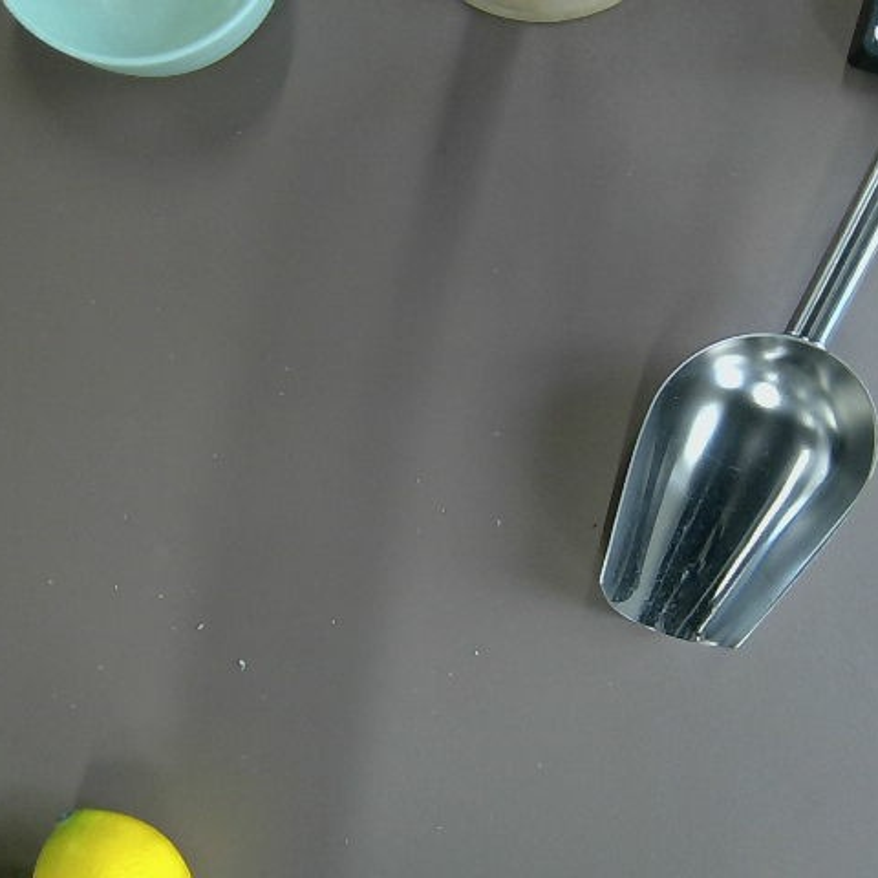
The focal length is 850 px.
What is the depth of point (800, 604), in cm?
39.8
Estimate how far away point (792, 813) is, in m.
0.399
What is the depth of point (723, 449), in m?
0.374
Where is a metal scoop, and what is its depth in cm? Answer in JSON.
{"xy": [758, 443], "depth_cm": 37.1}
